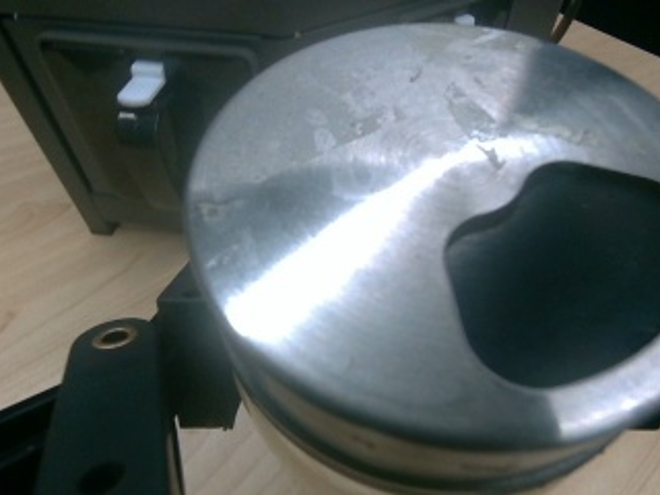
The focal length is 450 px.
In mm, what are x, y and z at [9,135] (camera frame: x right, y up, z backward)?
(-203, 72, -300)

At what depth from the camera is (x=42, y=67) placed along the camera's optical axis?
0.589ft

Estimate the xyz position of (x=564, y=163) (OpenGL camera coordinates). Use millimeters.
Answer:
(38, 14, -70)

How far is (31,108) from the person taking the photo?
195 millimetres

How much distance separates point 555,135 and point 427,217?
28mm

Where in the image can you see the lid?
[361, 207]

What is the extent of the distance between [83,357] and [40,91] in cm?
15.8

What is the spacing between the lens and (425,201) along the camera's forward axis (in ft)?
0.225

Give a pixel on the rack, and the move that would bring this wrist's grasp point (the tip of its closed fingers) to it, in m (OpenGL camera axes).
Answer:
(83, 124), offset (-0.122, 0.054, -0.085)

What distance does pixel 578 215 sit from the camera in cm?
6.6

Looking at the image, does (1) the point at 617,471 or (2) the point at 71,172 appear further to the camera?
(2) the point at 71,172

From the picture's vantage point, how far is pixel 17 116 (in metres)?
0.315

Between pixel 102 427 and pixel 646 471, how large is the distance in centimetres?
20.0

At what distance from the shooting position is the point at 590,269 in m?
0.062

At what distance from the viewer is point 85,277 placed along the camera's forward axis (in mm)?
227

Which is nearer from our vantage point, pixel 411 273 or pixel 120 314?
pixel 411 273

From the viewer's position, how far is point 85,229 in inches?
9.74

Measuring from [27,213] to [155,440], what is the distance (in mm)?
241

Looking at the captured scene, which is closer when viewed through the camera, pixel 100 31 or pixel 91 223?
pixel 100 31
